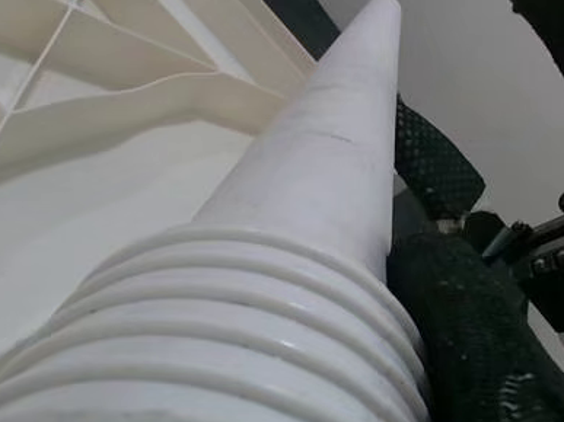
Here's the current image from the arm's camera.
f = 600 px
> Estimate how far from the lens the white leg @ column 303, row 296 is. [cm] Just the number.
7.3
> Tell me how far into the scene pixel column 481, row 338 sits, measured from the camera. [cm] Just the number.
6.7
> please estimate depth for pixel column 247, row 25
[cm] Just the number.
47.7
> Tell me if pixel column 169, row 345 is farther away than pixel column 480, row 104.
no
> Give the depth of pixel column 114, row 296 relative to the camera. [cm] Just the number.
7.7
